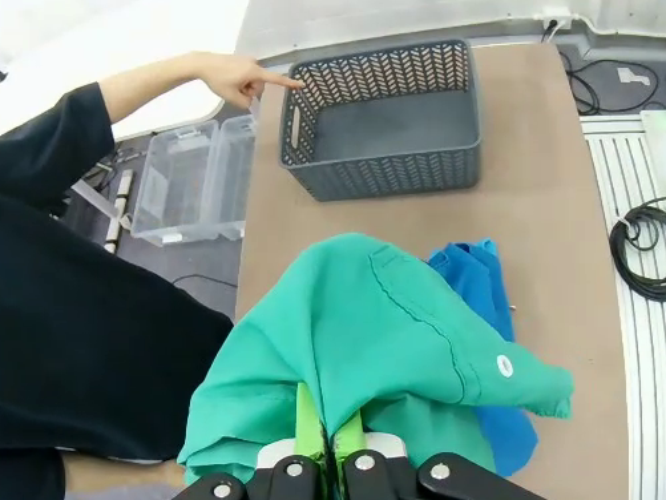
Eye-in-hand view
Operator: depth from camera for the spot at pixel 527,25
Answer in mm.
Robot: approximately 1848 mm
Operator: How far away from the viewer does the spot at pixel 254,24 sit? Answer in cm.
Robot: approximately 203.3 cm
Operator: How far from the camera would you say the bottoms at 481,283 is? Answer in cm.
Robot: approximately 60.4 cm
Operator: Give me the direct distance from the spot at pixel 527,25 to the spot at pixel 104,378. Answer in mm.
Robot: approximately 2069 mm
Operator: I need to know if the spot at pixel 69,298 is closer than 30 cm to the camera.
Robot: no
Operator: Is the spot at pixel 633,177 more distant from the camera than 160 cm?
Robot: no
